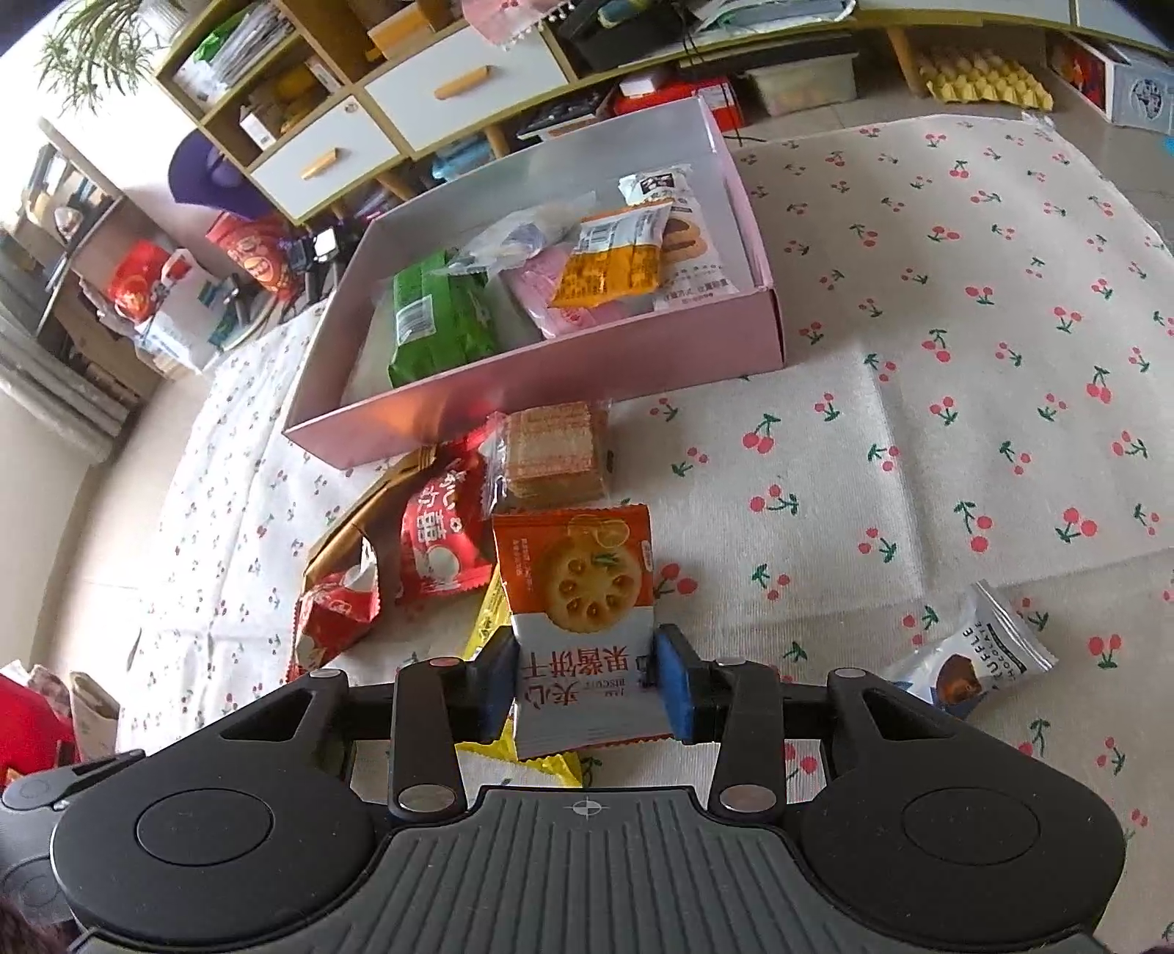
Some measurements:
(1) Is the cherry-print cloth at 968,412 to the left or right of the yellow packet at 613,260 in the image?
Solution: right
(2) I'm curious, is the orange-and-white biscuit packet at 577,571 narrower than 1.5 centimetres? Write 1 for yes and 0 for no.
Solution: 0
(3) Going by the photo, to move the orange-and-white biscuit packet at 577,571 to where the cherry-print cloth at 968,412 is, would you go right or left?
Solution: right
(4) which direction does the cherry-print cloth at 968,412 need to be dragged to reach the green pack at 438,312, right or left?
Solution: left
(5) If a person carried the cherry-print cloth at 968,412 to the green pack, would they be moving it farther from the camera or closer to the camera?
Solution: farther
(6) Does sliding the orange-and-white biscuit packet at 577,571 across to the yellow packet at 613,260 bring it closer to the camera or take it farther from the camera?
Solution: farther
